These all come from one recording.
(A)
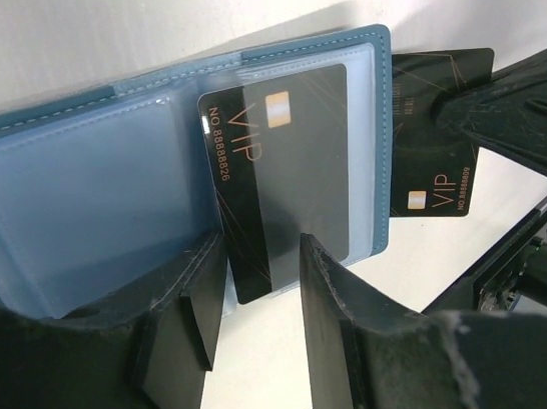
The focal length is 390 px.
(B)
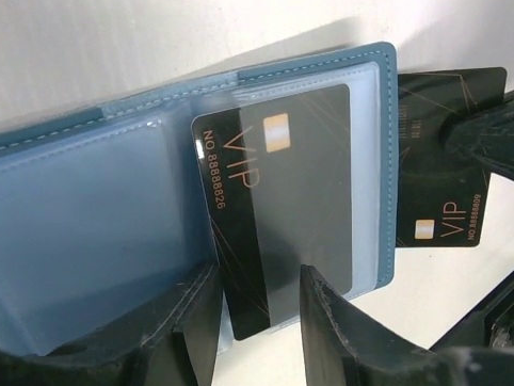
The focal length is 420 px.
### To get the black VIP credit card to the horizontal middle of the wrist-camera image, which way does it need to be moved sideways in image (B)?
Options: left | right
left

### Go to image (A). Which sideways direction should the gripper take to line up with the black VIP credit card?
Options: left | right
right

